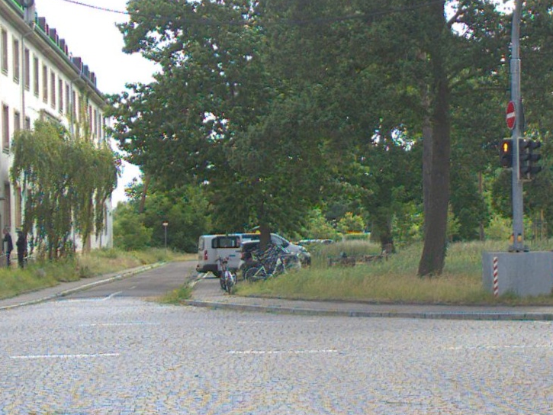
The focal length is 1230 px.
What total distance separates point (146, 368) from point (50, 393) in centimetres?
230

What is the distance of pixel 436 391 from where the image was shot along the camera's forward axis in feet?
40.5

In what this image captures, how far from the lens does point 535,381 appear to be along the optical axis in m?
13.0

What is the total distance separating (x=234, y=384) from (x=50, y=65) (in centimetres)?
6094

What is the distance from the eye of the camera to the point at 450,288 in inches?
1123

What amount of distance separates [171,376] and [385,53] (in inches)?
829

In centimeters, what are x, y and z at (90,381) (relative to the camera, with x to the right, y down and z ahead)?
(-208, 186, 1379)

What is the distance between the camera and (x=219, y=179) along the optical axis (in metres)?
47.1

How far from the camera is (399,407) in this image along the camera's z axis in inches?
440

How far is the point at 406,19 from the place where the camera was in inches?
1252

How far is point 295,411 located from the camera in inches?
432

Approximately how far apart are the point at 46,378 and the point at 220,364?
226 centimetres

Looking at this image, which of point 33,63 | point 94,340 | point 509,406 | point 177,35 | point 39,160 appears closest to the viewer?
point 509,406

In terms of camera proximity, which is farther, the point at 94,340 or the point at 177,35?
the point at 177,35

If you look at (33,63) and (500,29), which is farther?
(33,63)

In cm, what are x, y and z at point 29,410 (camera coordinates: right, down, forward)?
(-231, 181, 1153)

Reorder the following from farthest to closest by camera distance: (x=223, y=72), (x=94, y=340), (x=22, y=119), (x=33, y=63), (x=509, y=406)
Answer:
(x=33, y=63)
(x=22, y=119)
(x=223, y=72)
(x=94, y=340)
(x=509, y=406)

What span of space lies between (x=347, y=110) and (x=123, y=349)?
16408mm

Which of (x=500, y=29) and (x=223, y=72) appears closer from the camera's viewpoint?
(x=500, y=29)

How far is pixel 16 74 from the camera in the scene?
6152 centimetres

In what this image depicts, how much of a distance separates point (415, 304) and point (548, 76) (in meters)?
10.8

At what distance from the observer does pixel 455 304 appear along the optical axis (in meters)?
26.6

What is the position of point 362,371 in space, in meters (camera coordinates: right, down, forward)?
(1.01, 1.82, 14.34)
